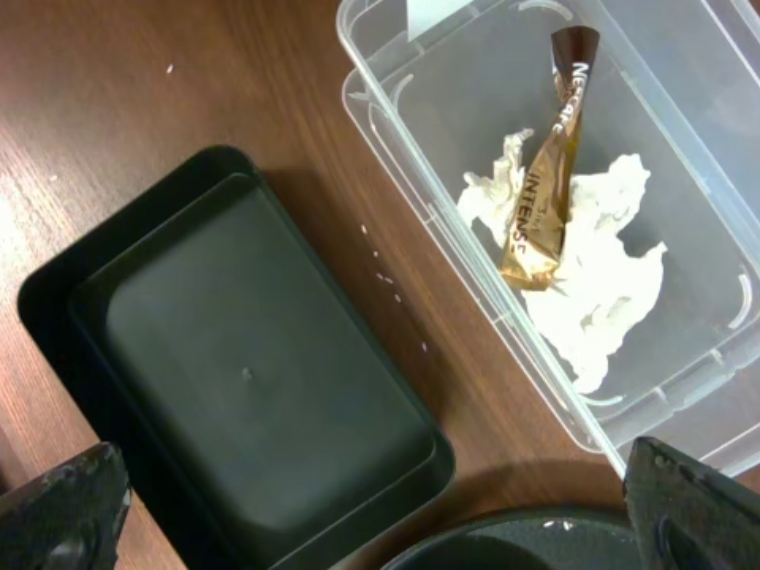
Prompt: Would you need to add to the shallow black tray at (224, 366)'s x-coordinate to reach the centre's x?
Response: yes

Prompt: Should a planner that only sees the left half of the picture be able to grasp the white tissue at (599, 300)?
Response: no

